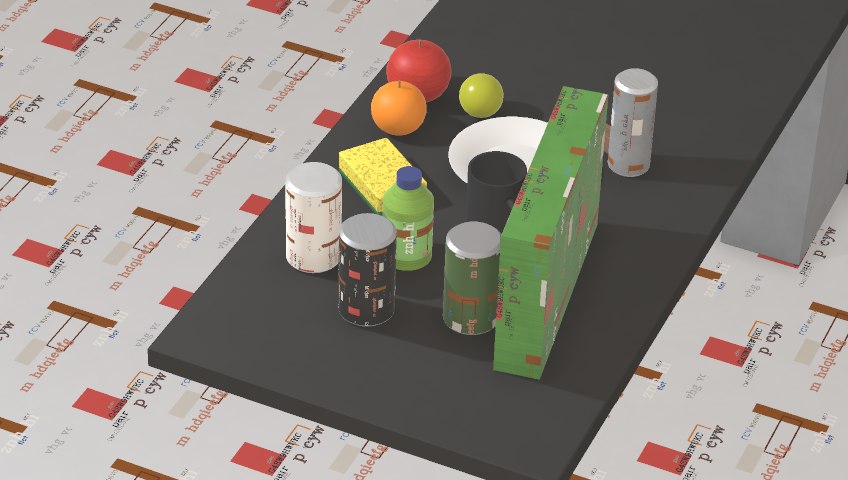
1. From this vantage point, how far off is pixel column 549, row 410? Round it. Answer in a sentence.
In this image, the depth of pixel column 549, row 410 is roughly 3.1 metres.
2. How far is the bottle located at column 410, row 218 to the can located at column 632, row 122? Round it. Reply in plain English.
Straight-line distance, the bottle located at column 410, row 218 to the can located at column 632, row 122: 0.3 metres.
3. Please estimate how far pixel column 107, row 57 lies from the ball located at column 481, row 95. Round it. Answer in a sentence.
From pixel column 107, row 57 to the ball located at column 481, row 95 it is 1.8 metres.
4. Check whether the distance from the camera to the ball located at column 481, row 95 exceeds 2 metres.
Yes.
5. Roughly how far is pixel column 159, row 223 from pixel column 309, row 319 in the actual scene? Round it. Answer in a sentence.
Going straight from pixel column 159, row 223 to pixel column 309, row 319 covers 1.6 metres.
